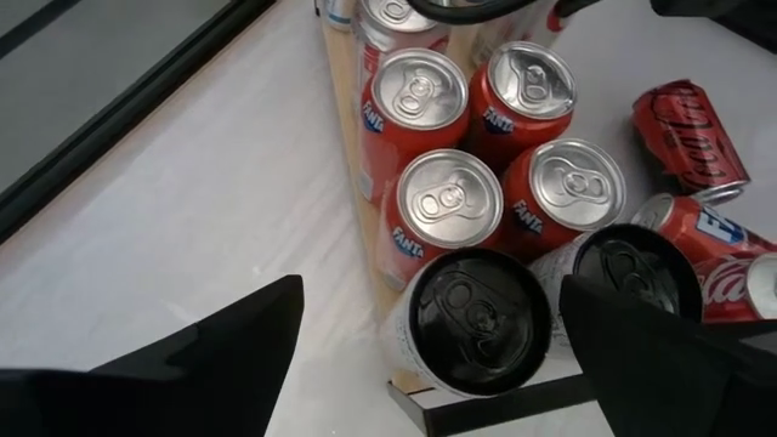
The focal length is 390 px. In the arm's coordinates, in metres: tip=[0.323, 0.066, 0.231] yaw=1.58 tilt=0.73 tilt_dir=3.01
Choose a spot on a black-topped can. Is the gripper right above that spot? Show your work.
Black-topped can: pixel (465, 329)
Going straight down, the gripper lands at: (406, 312)
Offset right in the image ≈ 0.022 m
Offset up in the image ≈ -0.006 m
Image right, in the arm's axes = (cos(yaw), sin(yaw)) = (cos(1.58), sin(1.58)) = (-0.009, 1.000)
Image up, in the arm's axes = (-sin(yaw), cos(yaw)) = (-1.000, -0.009)
Move = offset right × image right + offset up × image up = 0.022 × (-0.009, 1.000) + (-0.006) × (-1.000, -0.009) = (0.006, 0.022) m
Goal = tip + move = (0.323, 0.066) + (0.006, 0.022) = (0.329, 0.088) m
Length of the move = √(0.006² + 0.022²) = 0.023 m
Lined up (within 0.02 m)? 0.023 ≥ 0.02, so no
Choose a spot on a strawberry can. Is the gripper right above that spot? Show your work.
Strawberry can: pixel (441, 210)
Going straight down, the gripper lands at: (406, 312)
Offset right in the image ≈ 0.022 m
Offset up in the image ≈ 0.054 m
Image right, in the arm's axes = (cos(yaw), sin(yaw)) = (cos(1.58), sin(1.58)) = (-0.009, 1.000)
Image up, in the arm's axes = (-sin(yaw), cos(yaw)) = (-1.000, -0.009)
Move = offset right × image right + offset up × image up = 0.022 × (-0.009, 1.000) + 0.054 × (-1.000, -0.009) = (-0.054, 0.022) m
Goal = tip + move = (0.323, 0.066) + (-0.054, 0.022) = (0.269, 0.088) m
Length of the move = √((-0.054)² + 0.022²) = 0.058 m
Lined up (within 0.02 m)? 0.058 ≥ 0.02, so no
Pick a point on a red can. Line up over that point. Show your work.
Red can: pixel (695, 162)
Going straight down, the gripper lands at: (406, 312)
Offset right in the image ≈ 0.288 m
Offset up in the image ≈ 0.157 m
Image right, in the arm's axes = (cos(yaw), sin(yaw)) = (cos(1.58), sin(1.58)) = (-0.009, 1.000)
Image up, in the arm's axes = (-sin(yaw), cos(yaw)) = (-1.000, -0.009)
Move = offset right × image right + offset up × image up = 0.288 × (-0.009, 1.000) + 0.157 × (-1.000, -0.009) = (-0.160, 0.287) m
Goal = tip + move = (0.323, 0.066) + (-0.160, 0.287) = (0.163, 0.353) m
Length of the move = √((-0.160)² + 0.287²) = 0.329 m
Already lined up (within 0.02 m)? 0.329 ≥ 0.02, so no
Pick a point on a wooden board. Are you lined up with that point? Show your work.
Wooden board: pixel (338, 40)
Going straight down, the gripper lands at: (406, 312)
Offset right in the image ≈ -0.040 m
Offset up in the image ≈ 0.273 m
Image right, in the arm's axes = (cos(yaw), sin(yaw)) = (cos(1.58), sin(1.58)) = (-0.009, 1.000)
Image up, in the arm's axes = (-sin(yaw), cos(yaw)) = (-1.000, -0.009)
Move = offset right × image right + offset up × image up = -0.040 × (-0.009, 1.000) + 0.273 × (-1.000, -0.009) = (-0.273, -0.042) m
Goal = tip + move = (0.323, 0.066) + (-0.273, -0.042) = (0.050, 0.024) m
Length of the move = √((-0.273)² + (-0.042)²) = 0.276 m
Lined up (within 0.02 m)? 0.276 ≥ 0.02, so no
